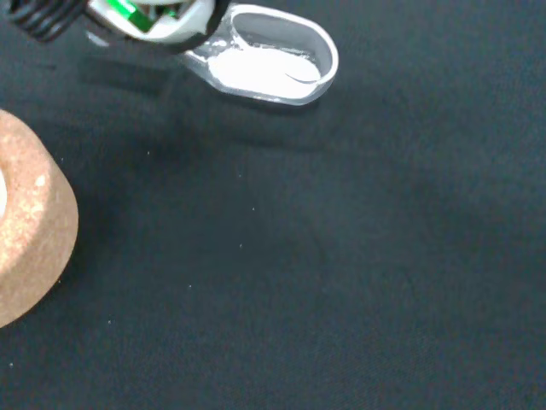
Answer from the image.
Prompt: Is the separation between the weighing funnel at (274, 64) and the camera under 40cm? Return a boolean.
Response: True

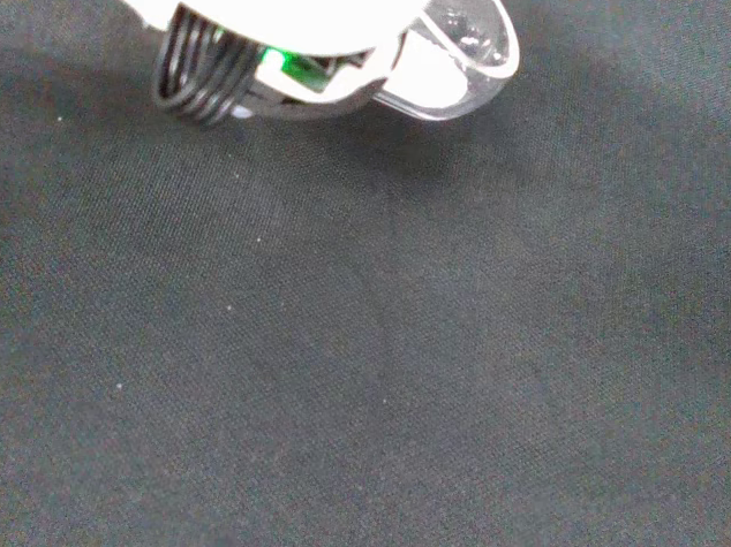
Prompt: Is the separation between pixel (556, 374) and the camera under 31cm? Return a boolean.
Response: True

